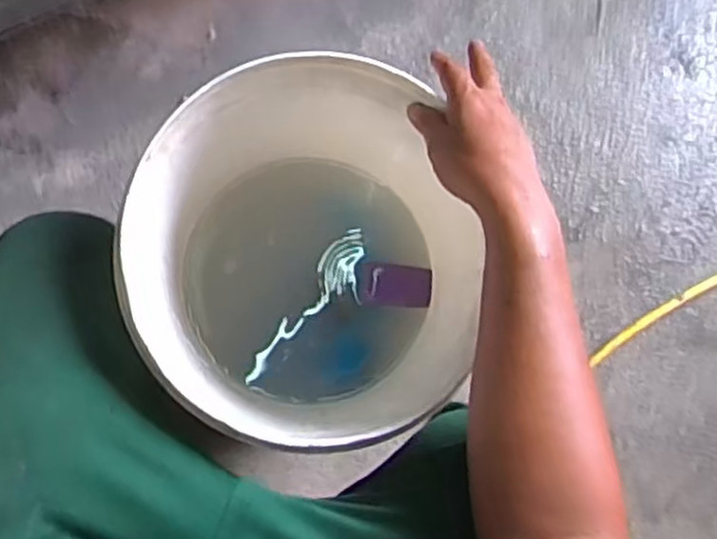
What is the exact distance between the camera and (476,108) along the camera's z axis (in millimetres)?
558

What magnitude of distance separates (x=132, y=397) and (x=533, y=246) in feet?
1.048

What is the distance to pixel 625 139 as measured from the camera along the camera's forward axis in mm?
997

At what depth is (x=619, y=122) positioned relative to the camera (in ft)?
3.279

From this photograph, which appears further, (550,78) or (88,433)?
(550,78)

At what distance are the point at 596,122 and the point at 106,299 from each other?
689 millimetres

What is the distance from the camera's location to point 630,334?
962mm

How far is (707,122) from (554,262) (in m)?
0.618

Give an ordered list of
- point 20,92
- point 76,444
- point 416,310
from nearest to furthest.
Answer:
point 76,444, point 416,310, point 20,92

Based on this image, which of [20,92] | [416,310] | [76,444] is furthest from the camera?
[20,92]

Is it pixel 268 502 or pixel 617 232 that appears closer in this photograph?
pixel 268 502

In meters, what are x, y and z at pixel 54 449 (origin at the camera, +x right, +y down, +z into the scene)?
(-0.222, 0.131, 0.548)

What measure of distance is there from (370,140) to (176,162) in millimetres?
249

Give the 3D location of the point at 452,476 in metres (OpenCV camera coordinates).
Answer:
(0.068, 0.150, 0.545)

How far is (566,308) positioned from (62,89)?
2.325 feet

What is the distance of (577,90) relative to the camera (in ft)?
3.282

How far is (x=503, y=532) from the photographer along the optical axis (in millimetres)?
480

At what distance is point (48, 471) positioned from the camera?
54.3cm

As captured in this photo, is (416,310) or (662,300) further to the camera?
(662,300)

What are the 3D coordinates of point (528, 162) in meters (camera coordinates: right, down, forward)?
(0.125, -0.079, 0.551)

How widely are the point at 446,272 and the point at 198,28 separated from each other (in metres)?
0.463

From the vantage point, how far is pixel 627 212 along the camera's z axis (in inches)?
38.83

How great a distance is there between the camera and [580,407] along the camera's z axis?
0.493 meters
